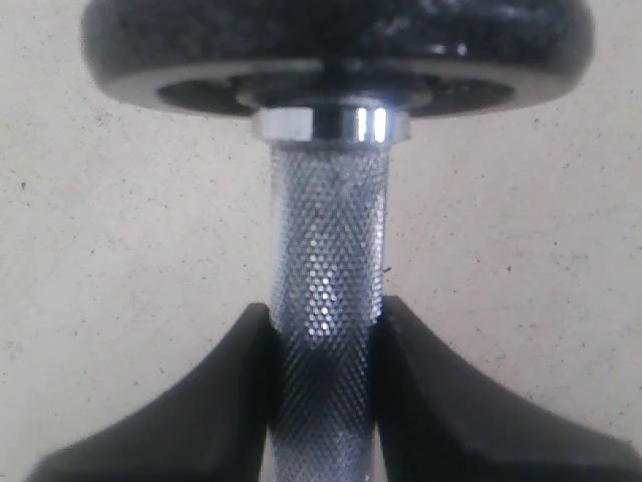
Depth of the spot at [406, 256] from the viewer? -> about 182 millimetres
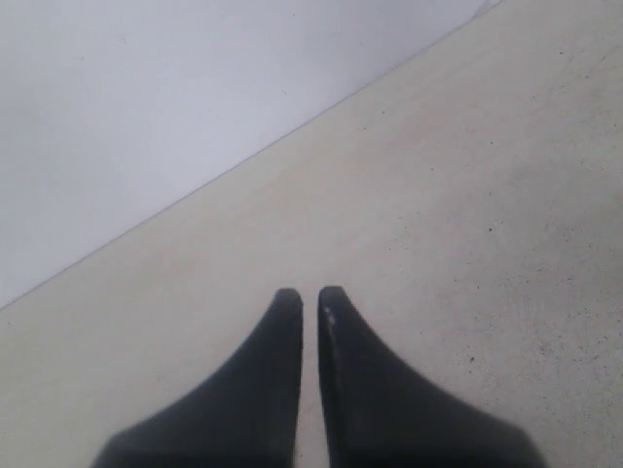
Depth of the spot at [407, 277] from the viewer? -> about 378 millimetres
